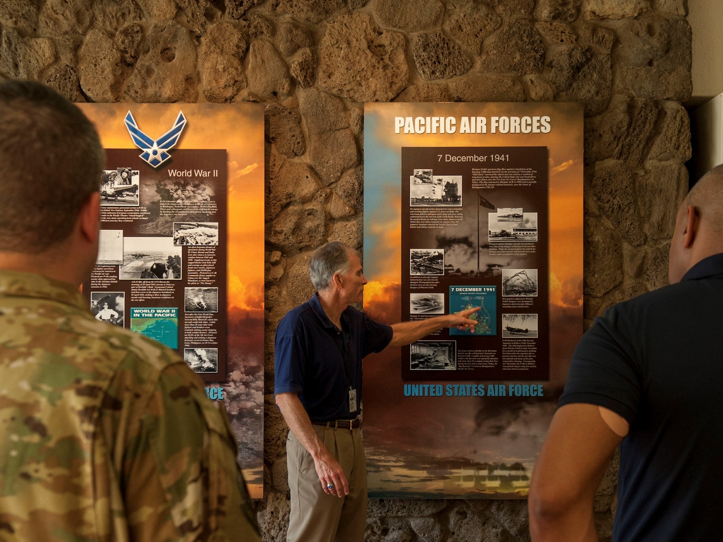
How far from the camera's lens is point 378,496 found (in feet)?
11.0

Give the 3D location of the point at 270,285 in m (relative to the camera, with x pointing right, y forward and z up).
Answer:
(-0.53, 3.47, -0.09)

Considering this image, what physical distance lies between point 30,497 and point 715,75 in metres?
3.93

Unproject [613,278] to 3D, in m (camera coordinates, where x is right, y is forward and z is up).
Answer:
(1.45, 3.42, -0.04)

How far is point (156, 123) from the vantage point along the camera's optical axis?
345cm

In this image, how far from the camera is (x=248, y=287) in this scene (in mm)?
3417

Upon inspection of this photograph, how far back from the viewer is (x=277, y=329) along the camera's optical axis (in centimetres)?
289

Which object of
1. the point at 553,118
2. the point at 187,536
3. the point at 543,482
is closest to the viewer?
the point at 187,536

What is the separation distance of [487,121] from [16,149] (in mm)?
2905

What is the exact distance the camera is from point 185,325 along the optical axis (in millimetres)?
3425

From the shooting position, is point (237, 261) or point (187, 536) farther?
point (237, 261)

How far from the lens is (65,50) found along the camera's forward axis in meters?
3.54

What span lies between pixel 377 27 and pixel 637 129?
1.62m

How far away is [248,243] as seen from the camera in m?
3.42

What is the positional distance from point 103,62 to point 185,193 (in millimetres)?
932

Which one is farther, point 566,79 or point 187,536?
point 566,79

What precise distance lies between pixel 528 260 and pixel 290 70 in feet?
5.80

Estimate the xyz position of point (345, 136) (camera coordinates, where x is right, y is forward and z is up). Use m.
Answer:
(-0.09, 3.45, 0.78)

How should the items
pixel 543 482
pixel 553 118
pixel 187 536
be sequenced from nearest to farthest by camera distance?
pixel 187 536 < pixel 543 482 < pixel 553 118

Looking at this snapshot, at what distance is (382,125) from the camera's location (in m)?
3.41

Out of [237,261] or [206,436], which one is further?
[237,261]

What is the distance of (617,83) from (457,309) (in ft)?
5.30

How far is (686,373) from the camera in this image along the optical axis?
1153 mm
